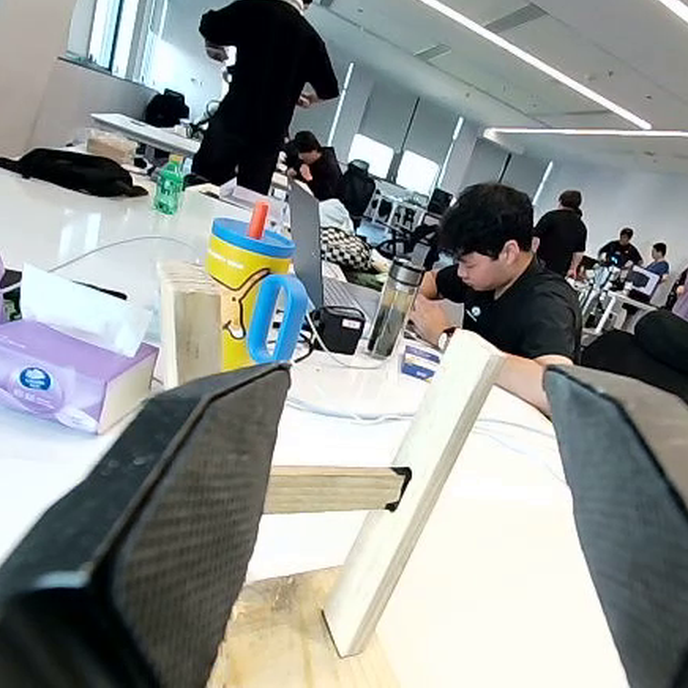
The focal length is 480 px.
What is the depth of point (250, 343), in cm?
45.6
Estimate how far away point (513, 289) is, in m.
1.079
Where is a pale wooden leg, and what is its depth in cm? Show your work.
Location: (461, 384)
Edges: (336, 644), (482, 341)
Span in the image = √((482 - 336)² + (644 - 341)²) = 336 px
True span ≈ 19.8 cm
Distance from the camera = focal length · true span / span in the image = 480 · 19.8 / 336 = 28.3 cm
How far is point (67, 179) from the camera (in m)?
1.068
